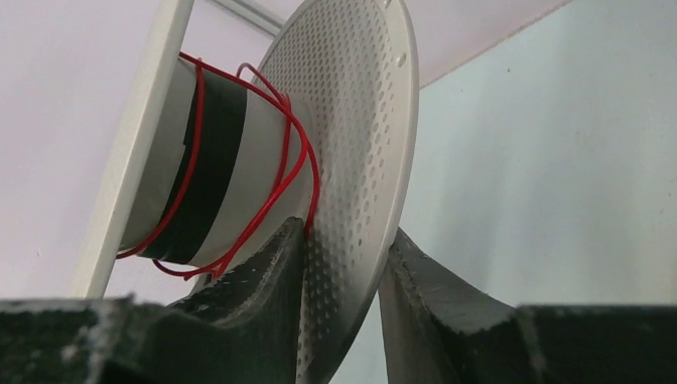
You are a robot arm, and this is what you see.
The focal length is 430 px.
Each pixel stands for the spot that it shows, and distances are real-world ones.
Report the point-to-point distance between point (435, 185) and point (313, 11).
~49.4cm
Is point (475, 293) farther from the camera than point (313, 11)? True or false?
false
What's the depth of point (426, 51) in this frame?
~74.9cm
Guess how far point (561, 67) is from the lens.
~51.8cm
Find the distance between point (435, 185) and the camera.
~64.7cm
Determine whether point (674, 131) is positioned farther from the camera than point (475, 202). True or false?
false
